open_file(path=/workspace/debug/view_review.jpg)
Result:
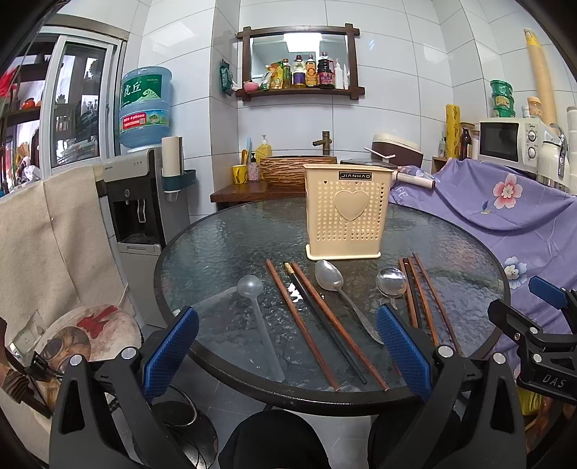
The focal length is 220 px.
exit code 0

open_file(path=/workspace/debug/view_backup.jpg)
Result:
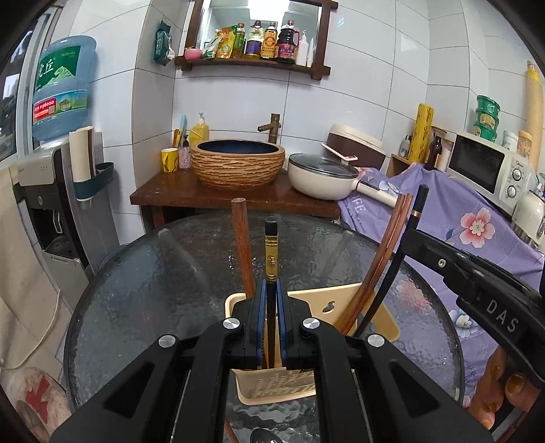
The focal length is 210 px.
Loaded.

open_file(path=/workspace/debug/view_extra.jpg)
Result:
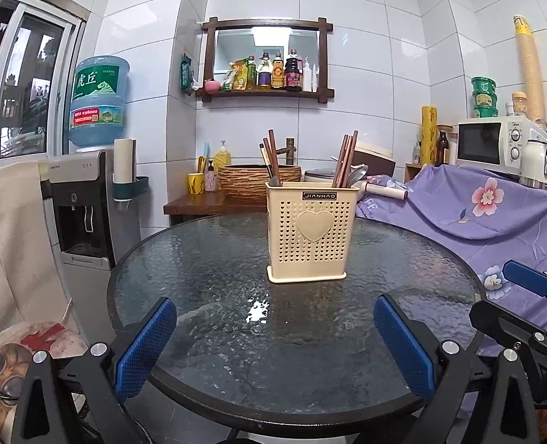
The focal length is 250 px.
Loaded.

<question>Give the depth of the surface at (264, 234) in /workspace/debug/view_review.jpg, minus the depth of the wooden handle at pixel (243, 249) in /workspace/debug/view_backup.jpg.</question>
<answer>14.9in.</answer>
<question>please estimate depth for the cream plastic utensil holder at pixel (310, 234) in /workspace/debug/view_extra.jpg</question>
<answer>14.8in.</answer>
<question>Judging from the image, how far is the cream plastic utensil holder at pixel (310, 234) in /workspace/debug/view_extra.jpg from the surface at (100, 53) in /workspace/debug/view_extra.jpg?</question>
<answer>54.9in.</answer>
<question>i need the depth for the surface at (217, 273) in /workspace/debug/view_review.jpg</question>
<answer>13.7in.</answer>
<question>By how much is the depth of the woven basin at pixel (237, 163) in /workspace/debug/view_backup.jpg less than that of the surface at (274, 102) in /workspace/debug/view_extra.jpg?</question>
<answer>24.8in.</answer>
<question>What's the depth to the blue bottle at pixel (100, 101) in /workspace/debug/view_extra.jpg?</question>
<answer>27.6in.</answer>
